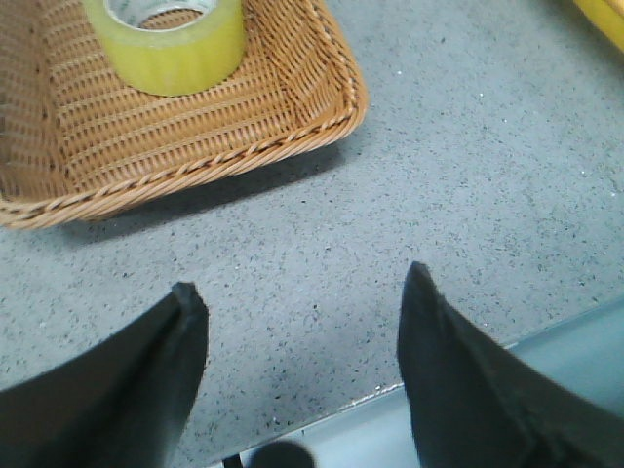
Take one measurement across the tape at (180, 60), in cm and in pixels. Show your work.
Real size ≈ 10.0 cm
Edge pixels: (103, 48), (244, 48)
Size in pixels = 244 - 103 = 141 px
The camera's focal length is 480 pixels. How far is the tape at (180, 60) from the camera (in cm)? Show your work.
Depth = focal length · real size / size in pixels = 480 · 10.0 / 141 = 34.0 cm
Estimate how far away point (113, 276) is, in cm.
32.2
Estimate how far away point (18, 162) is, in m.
0.304
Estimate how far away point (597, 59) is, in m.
0.405
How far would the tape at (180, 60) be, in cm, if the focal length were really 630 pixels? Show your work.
Depth = focal length · real size / size in pixels = 630 · 10.0 / 141 = 44.7 cm
